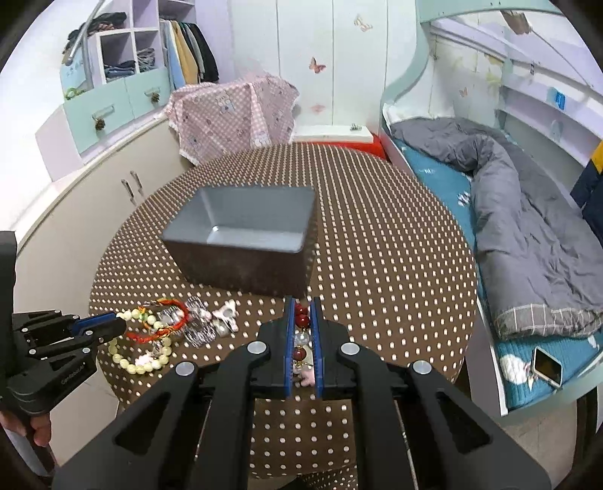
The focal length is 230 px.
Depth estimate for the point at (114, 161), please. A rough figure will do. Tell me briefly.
From where the picture was taken, the point at (114, 161) is about 635 mm away.

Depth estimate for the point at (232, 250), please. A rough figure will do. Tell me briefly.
From where the picture was taken, the point at (232, 250) is about 184 mm away.

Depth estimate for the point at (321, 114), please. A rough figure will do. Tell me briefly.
From where the picture was taken, the point at (321, 114) is about 1568 mm away.

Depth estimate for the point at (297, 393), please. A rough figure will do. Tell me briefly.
From where the picture was taken, the point at (297, 393) is about 156 mm away.

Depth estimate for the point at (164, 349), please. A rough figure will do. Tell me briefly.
From where the picture was taken, the point at (164, 349) is about 179 mm away.

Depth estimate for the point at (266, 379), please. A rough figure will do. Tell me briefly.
From where the picture was taken, the point at (266, 379) is about 63 mm away.

